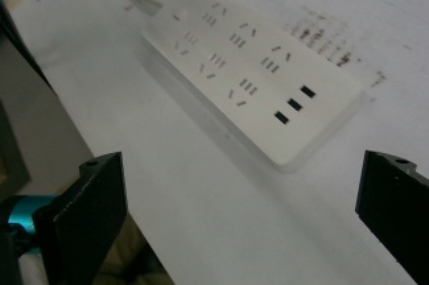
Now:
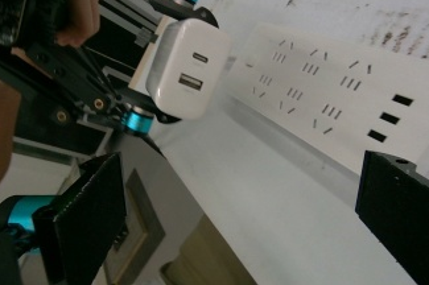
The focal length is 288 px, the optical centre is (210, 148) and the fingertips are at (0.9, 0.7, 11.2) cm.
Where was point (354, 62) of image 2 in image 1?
[276, 47]
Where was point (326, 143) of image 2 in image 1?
[238, 114]
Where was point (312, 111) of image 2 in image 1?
[230, 82]
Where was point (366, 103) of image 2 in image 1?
[279, 87]
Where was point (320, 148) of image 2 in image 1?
[231, 118]
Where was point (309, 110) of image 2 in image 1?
[228, 80]
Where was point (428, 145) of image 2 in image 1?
[317, 134]
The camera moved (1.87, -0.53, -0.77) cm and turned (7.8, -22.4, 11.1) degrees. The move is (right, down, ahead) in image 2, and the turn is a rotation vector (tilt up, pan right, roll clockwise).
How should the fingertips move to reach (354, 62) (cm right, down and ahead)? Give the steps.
Match in image 1: (276, 47)
Lens distortion: small
With the camera's turn undone = (276, 47) rotated by (-7.8, 22.4, -11.1) degrees = (385, 52)
Shift in x = 385 - 354 = 31 px
Pixels from centre = 385 - 210 = 175 px
Depth = (focal length * move right - pixels from centre * move ahead) / shift = (288 * 1.87 - 175 * (-0.77)) / 31 = (538.56 - (-134.75)) / 31 = 673.31 / 31 = 21.7 cm
Right of the camera = (x - centre x) * depth / focal length = (354 - 210) * 21.7 / 288 = 10.8 cm
Down from the camera = (y - centre y) * depth / focal length = (62 - 148) * 21.7 / 288 = -6.5 cm
Offset = (right, down, depth) - fingertips = (10.8, -6.5, 21.7) - (0.9, 0.7, 11.2) = (9.9, -7.2, 10.5) cm
If I closed now, would that point be between the fingertips? no
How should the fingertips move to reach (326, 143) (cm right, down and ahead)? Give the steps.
Match in image 1: (238, 114)
Lens distortion: small
With the camera's turn undone = (238, 114) rotated by (-7.8, 22.4, -11.1) degrees = (357, 135)
Shift in x = 357 - 326 = 31 px
Pixels from centre = 357 - 210 = 147 px
Depth = (focal length * move right - pixels from centre * move ahead) / shift = (288 * 1.87 - 147 * (-0.77)) / 31 = (538.56 - (-113.19)) / 31 = 651.75 / 31 = 21.0 cm
Right of the camera = (x - centre x) * depth / focal length = (326 - 210) * 21.0 / 288 = 8.5 cm
Down from the camera = (y - centre y) * depth / focal length = (143 - 148) * 21.0 / 288 = -0.4 cm
Offset = (right, down, depth) - fingertips = (8.5, -0.4, 21.0) - (0.9, 0.7, 11.2) = (7.6, -1.1, 9.8) cm
If I closed now, would that point be between the fingertips? no
